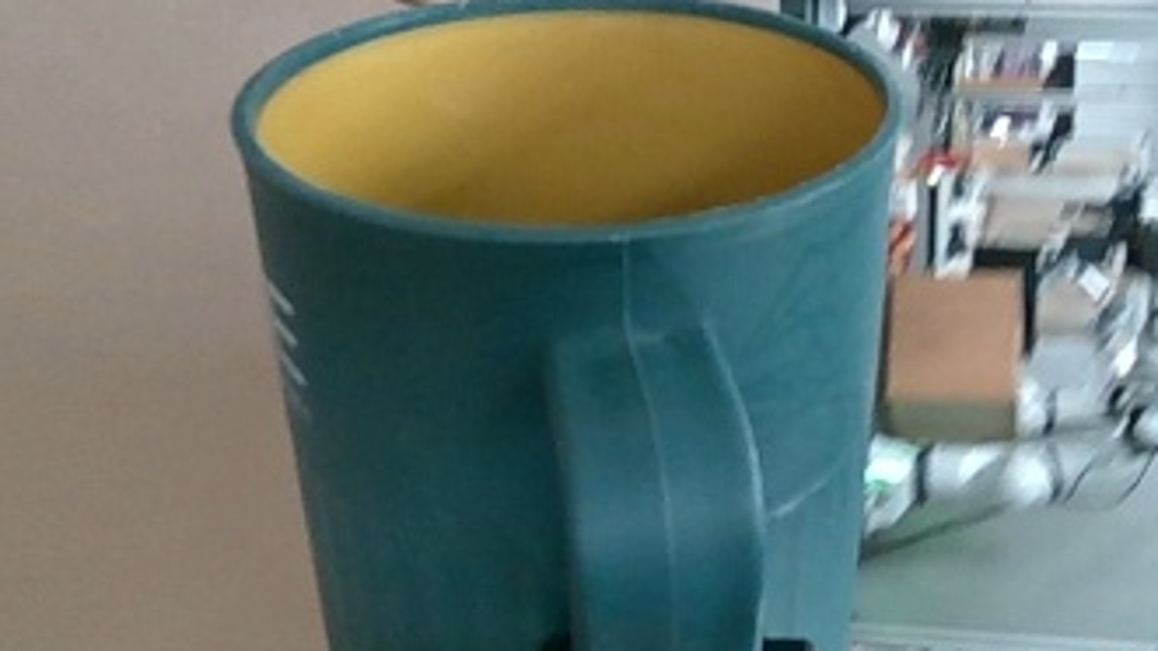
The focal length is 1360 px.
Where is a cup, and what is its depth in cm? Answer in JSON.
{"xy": [575, 232], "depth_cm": 13.2}
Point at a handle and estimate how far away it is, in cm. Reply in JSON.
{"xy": [652, 425], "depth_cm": 12.7}
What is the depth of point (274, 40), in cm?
64.0
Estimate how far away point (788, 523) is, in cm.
15.0
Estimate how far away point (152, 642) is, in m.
0.562
